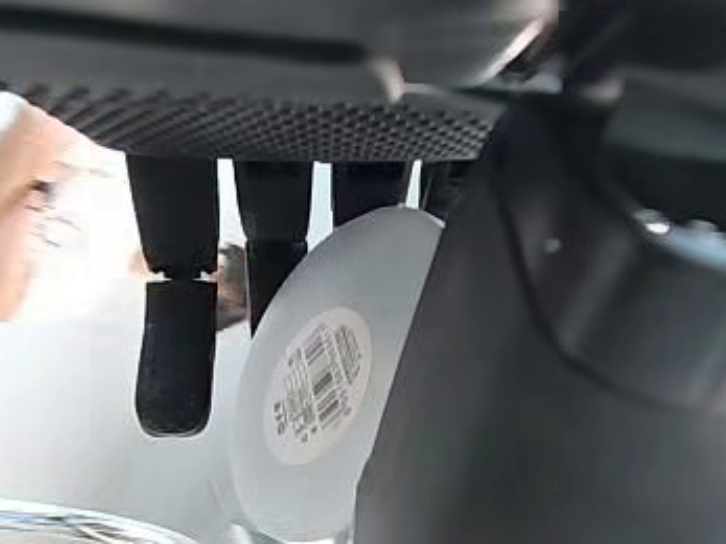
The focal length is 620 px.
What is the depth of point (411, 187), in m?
0.147
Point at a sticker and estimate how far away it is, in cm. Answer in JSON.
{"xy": [323, 377], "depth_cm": 12.0}
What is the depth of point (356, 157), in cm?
9.4
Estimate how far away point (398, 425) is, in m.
0.065
